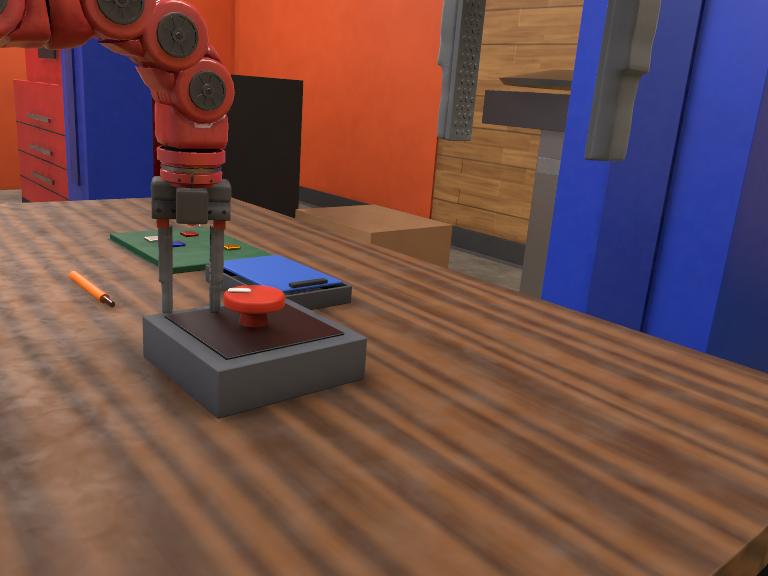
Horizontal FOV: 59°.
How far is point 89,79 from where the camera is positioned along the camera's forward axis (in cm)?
348.4

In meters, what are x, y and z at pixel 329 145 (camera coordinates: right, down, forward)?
(-0.528, -1.381, 6.544)

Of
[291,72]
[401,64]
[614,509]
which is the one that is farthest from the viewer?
[291,72]

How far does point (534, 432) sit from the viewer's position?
0.662 metres

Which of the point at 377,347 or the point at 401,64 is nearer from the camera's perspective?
the point at 377,347

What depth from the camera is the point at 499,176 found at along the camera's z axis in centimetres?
503.8

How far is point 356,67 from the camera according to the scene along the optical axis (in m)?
6.093

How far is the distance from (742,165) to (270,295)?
2.739 feet

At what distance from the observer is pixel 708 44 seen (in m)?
1.128

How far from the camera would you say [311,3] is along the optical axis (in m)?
6.477

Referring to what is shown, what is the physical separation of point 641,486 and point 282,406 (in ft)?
1.118

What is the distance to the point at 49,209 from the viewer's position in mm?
1533

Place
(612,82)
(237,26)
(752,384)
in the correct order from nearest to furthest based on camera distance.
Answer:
1. (612,82)
2. (752,384)
3. (237,26)

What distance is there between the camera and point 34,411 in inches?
24.74

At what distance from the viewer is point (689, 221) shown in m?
1.189

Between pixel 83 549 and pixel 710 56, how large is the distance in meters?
1.153

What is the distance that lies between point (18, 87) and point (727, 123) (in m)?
5.077

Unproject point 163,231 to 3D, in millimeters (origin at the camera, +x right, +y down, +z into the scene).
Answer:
(-237, -61, 726)

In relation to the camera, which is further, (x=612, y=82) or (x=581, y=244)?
(x=581, y=244)

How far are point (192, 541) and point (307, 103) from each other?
660.9 centimetres

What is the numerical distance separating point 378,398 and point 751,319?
0.930 meters

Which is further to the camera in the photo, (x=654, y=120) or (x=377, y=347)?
(x=654, y=120)

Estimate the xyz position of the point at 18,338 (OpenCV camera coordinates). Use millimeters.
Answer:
(-430, 59, 794)
